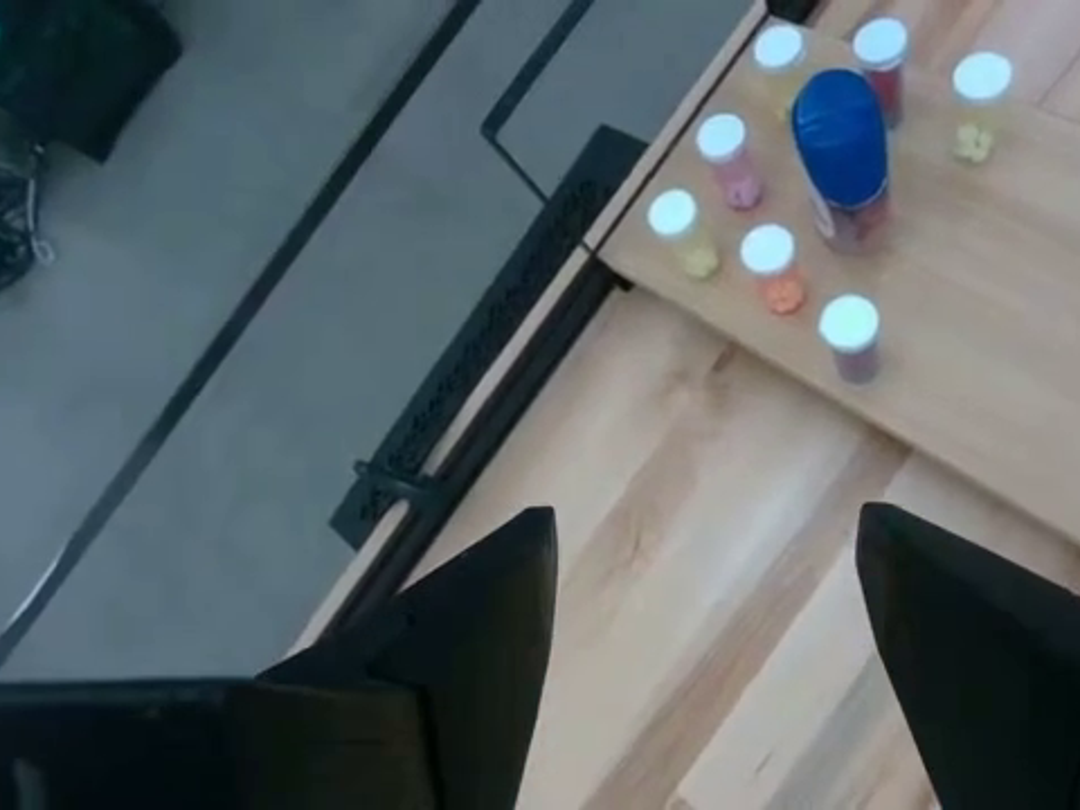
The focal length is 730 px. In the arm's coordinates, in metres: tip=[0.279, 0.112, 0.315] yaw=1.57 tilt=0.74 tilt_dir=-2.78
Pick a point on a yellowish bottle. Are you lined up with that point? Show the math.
Yellowish bottle: pixel (673, 217)
Where the gripper would land if lowered vertically: (841, 628)
Gap right in the picture ~ -0.061 m
Gap up in the picture ~ 0.204 m
Picture right, in the arm's axes = (cos(yaw), sin(yaw)) = (cos(1.57), sin(1.57)) = (0.001, 1.000)
Picture up, in the arm's axes = (-sin(yaw), cos(yaw)) = (-1.000, 0.001)
Move = gap right * picture right + gap up * picture up = -0.061 * (0.001, 1.000) + 0.204 * (-1.000, 0.001) = (-0.204, -0.061) m
Target = tip + move = (0.279, 0.112) + (-0.204, -0.061) = (0.075, 0.051) m
Length of the move = sqrt((-0.204)**2 + (-0.061)**2) = 0.213 m
Lined up (within 0.02 m)? 0.213 >= 0.02, so no
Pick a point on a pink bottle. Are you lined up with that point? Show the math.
Pink bottle: pixel (725, 131)
Where the gripper would land if lowered vertically: (841, 628)
Gap right in the picture ~ -0.031 m
Gap up in the picture ~ 0.250 m
Picture right, in the arm's axes = (cos(yaw), sin(yaw)) = (cos(1.57), sin(1.57)) = (0.001, 1.000)
Picture up, in the arm's axes = (-sin(yaw), cos(yaw)) = (-1.000, 0.001)
Move = gap right * picture right + gap up * picture up = -0.031 * (0.001, 1.000) + 0.250 * (-1.000, 0.001) = (-0.250, -0.031) m
Target = tip + move = (0.279, 0.112) + (-0.250, -0.031) = (0.029, 0.081) m
Length of the move = sqrt((-0.250)**2 + (-0.031)**2) = 0.252 m
Lined up (within 0.02 m)? 0.252 >= 0.02, so no
